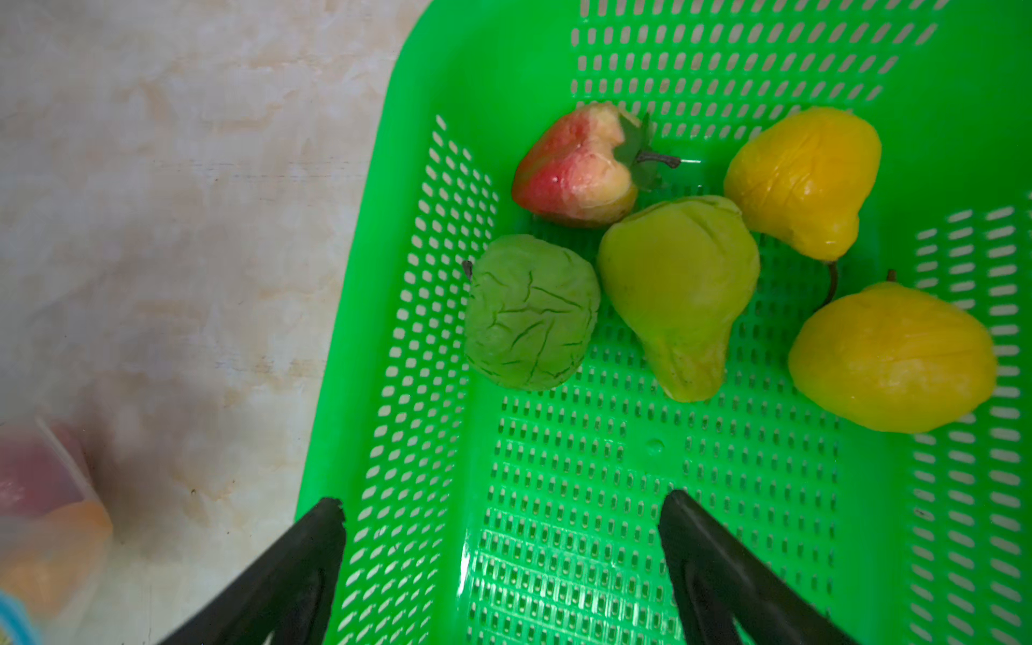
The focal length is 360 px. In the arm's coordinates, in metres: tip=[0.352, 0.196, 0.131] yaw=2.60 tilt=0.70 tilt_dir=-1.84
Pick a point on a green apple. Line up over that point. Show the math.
Green apple: pixel (531, 312)
Where the gripper would land: (542, 444)
Error right in the image ≈ 0.005 m, ignoring height (the point only appears left of the landing spot because of the viewpoint)
Error up in the image ≈ 0.056 m
Image right, in the arm's axes = (cos(yaw), sin(yaw)) = (cos(2.60), sin(2.60)) = (-0.857, 0.516)
Image up, in the arm's axes = (-sin(yaw), cos(yaw)) = (-0.516, -0.857)
Move = error right × image right + error up × image up = 0.005 × (-0.857, 0.516) + 0.056 × (-0.516, -0.857) = (-0.033, -0.045) m
New position = tip + move = (0.352, 0.196) + (-0.033, -0.045) = (0.319, 0.151) m
Distance to move = √((-0.033)² + (-0.045)²) = 0.056 m
Lined up already (within 0.02 m)? 0.056 ≥ 0.02, so no
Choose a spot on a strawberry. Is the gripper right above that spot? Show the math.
Strawberry: pixel (575, 164)
Where the gripper would land: (542, 444)
Error right in the image ≈ 0.024 m
Error up in the image ≈ 0.124 m
Image right, in the arm's axes = (cos(yaw), sin(yaw)) = (cos(2.60), sin(2.60)) = (-0.857, 0.516)
Image up, in the arm's axes = (-sin(yaw), cos(yaw)) = (-0.516, -0.857)
Move = error right × image right + error up × image up = 0.024 × (-0.857, 0.516) + 0.124 × (-0.516, -0.857) = (-0.085, -0.094) m
New position = tip + move = (0.352, 0.196) + (-0.085, -0.094) = (0.267, 0.102) m
Distance to move = √((-0.085)² + (-0.094)²) = 0.127 m
Lined up (within 0.02 m)? 0.127 ≥ 0.02, so no
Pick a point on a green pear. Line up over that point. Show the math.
Green pear: pixel (679, 291)
Where the gripper would land: (542, 444)
Error right in the image ≈ 0.062 m
Error up in the image ≈ 0.064 m
Image right, in the arm's axes = (cos(yaw), sin(yaw)) = (cos(2.60), sin(2.60)) = (-0.857, 0.516)
Image up, in the arm's axes = (-sin(yaw), cos(yaw)) = (-0.516, -0.857)
Move = error right × image right + error up × image up = 0.062 × (-0.857, 0.516) + 0.064 × (-0.516, -0.857) = (-0.086, -0.023) m
New position = tip + move = (0.352, 0.196) + (-0.086, -0.023) = (0.266, 0.173) m
Distance to move = √((-0.086)² + (-0.023)²) = 0.089 m
Lined up already (within 0.02 m)? 0.089 ≥ 0.02, so no
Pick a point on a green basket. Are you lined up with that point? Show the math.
Green basket: pixel (391, 184)
Where the gripper would land: (542, 444)
Error right in the image ≈ -0.046 m
Error up in the image ≈ 0.101 m
Image right, in the arm's axes = (cos(yaw), sin(yaw)) = (cos(2.60), sin(2.60)) = (-0.857, 0.516)
Image up, in the arm's axes = (-sin(yaw), cos(yaw)) = (-0.516, -0.857)
Move = error right × image right + error up × image up = -0.046 × (-0.857, 0.516) + 0.101 × (-0.516, -0.857) = (-0.013, -0.110) m
New position = tip + move = (0.352, 0.196) + (-0.013, -0.110) = (0.339, 0.086) m
Distance to move = √((-0.013)² + (-0.110)²) = 0.111 m
Lined up (within 0.02 m)? 0.111 ≥ 0.02, so no
